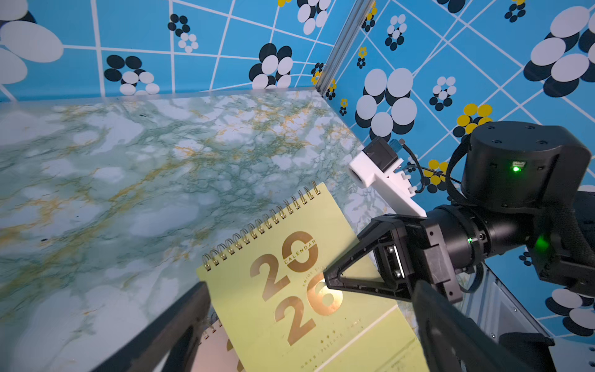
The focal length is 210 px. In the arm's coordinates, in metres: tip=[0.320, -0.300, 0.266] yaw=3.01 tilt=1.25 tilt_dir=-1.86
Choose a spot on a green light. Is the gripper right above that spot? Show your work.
Green light: pixel (516, 168)
Where the gripper would land: (240, 335)
Error right in the image ≈ 0.155 m
Error up in the image ≈ 0.088 m
Image right, in the arm's axes = (cos(yaw), sin(yaw)) = (cos(3.01), sin(3.01)) = (-0.991, 0.131)
Image up, in the arm's axes = (-sin(yaw), cos(yaw)) = (-0.131, -0.991)
Move = error right * image right + error up * image up = 0.155 * (-0.991, 0.131) + 0.088 * (-0.131, -0.991) = (-0.165, -0.067) m
Target = tip + move = (0.320, -0.300) + (-0.165, -0.067) = (0.155, -0.367) m
Length of the move = sqrt((-0.165)^2 + (-0.067)^2) = 0.178 m
Lined up (within 0.02 m)? 0.178 >= 0.02, so no
